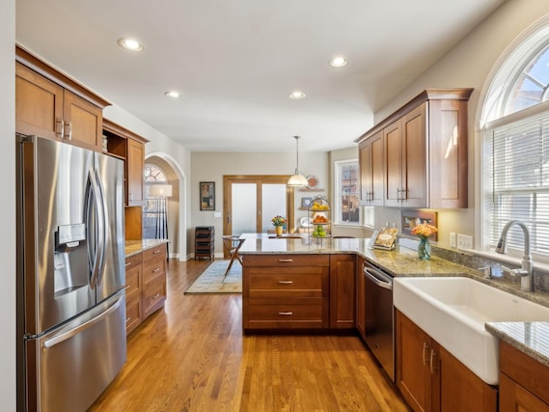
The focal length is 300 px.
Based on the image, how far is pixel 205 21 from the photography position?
2.04 metres

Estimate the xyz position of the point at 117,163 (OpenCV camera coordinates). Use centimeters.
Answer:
(-120, -32, 228)

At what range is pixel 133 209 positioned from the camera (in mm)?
3804

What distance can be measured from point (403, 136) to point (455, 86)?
20.8 inches

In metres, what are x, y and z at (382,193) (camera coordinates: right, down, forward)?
(1.16, -0.13, 3.14)

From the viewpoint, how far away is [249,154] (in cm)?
734

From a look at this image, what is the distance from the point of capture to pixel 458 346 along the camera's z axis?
51.6 inches

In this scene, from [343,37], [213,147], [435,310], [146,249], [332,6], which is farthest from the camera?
[213,147]

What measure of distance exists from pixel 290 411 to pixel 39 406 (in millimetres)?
1422

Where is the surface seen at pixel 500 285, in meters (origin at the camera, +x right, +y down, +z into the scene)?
(1.32, 0.46, 1.71)

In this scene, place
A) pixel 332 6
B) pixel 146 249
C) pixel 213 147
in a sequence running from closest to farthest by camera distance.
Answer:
pixel 332 6, pixel 146 249, pixel 213 147

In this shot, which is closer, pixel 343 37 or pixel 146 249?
pixel 343 37

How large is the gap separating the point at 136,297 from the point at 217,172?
460 centimetres

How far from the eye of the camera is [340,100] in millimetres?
3648

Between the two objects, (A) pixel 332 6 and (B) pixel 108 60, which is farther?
(B) pixel 108 60

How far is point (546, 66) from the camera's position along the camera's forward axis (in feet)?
5.54

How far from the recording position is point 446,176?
7.38 feet

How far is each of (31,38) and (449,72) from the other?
130 inches

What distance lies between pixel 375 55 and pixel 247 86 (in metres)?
1.34

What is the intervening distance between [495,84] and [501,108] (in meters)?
0.17

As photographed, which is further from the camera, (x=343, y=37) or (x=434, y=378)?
(x=343, y=37)

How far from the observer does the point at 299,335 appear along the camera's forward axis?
3.03m

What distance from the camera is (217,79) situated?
3.01m
